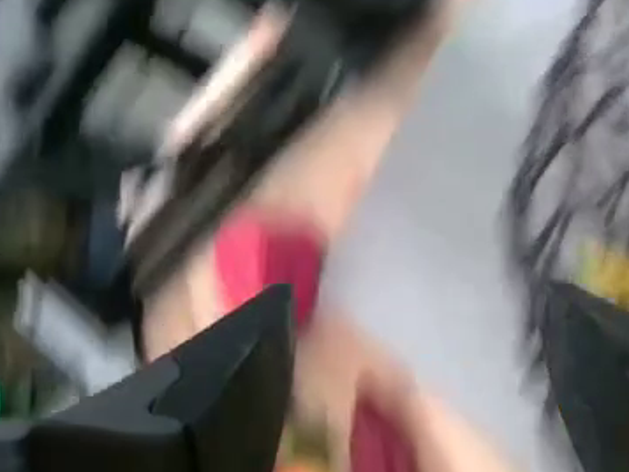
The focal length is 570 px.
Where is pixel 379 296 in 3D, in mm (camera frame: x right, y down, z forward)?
(44, 40, 381)

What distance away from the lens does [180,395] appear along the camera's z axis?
6.6 centimetres

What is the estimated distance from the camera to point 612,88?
30.7 cm

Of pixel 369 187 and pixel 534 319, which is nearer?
pixel 534 319

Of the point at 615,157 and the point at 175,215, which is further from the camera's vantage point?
the point at 175,215

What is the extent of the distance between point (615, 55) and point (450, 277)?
0.161 m

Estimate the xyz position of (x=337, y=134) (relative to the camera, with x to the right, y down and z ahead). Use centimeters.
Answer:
(1.9, -8.2, 46.1)

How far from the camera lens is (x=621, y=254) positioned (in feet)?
0.918

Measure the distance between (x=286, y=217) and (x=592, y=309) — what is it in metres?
0.394

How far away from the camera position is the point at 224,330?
85 millimetres

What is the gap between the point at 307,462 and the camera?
0.347 metres

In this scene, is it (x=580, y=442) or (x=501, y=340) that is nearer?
(x=580, y=442)

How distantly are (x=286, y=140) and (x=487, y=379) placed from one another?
0.920 ft

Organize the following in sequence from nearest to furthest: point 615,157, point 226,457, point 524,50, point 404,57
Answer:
point 226,457
point 615,157
point 524,50
point 404,57

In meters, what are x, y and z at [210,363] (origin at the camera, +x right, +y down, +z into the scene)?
(-0.013, 0.016, 0.073)

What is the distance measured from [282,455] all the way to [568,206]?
0.729 feet

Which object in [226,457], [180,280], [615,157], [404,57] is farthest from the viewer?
[180,280]

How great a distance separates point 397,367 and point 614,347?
28.7 centimetres

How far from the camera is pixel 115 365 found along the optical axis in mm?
529

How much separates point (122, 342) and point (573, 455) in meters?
0.422

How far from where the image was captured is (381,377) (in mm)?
361

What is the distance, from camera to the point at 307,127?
49.2cm

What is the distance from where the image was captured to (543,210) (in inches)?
12.46
